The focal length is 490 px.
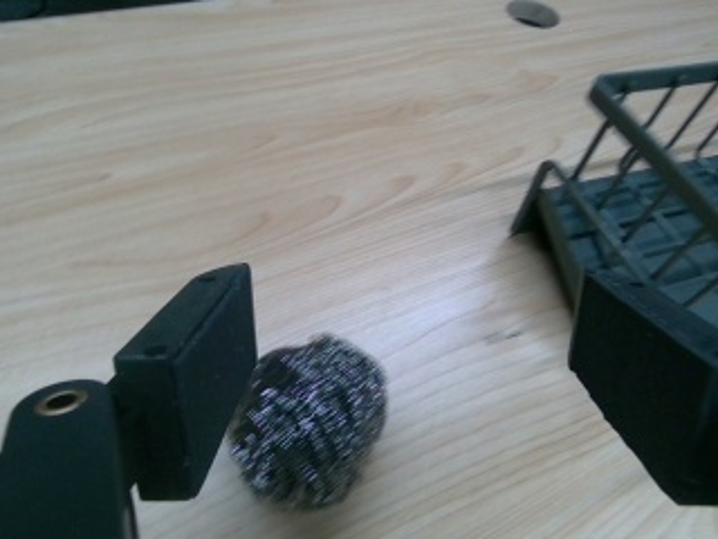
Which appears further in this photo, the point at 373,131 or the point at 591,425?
the point at 373,131

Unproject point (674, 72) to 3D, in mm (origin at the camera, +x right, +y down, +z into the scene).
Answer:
(136, -85, 206)

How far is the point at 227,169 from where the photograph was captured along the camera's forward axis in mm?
290

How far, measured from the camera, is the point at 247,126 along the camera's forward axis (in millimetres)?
313

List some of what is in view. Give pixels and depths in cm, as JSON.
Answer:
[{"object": "steel-wool scouring ball", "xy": [308, 423], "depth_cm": 15.9}]

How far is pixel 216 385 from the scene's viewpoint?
0.082 m

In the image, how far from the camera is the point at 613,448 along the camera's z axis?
214 millimetres

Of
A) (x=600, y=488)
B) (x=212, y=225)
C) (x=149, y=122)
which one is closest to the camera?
(x=600, y=488)

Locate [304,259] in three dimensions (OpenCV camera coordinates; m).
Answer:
(-0.029, -0.005, 0.258)

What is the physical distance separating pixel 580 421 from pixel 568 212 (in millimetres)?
100

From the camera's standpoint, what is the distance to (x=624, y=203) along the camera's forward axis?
248 millimetres

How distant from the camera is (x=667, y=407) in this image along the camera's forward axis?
7.3 cm

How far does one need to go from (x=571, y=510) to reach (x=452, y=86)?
0.286m

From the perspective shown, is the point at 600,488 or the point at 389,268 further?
the point at 389,268

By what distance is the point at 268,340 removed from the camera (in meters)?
0.230

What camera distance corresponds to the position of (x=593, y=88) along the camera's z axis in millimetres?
195

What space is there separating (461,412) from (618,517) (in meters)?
0.075

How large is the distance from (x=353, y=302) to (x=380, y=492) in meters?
0.090
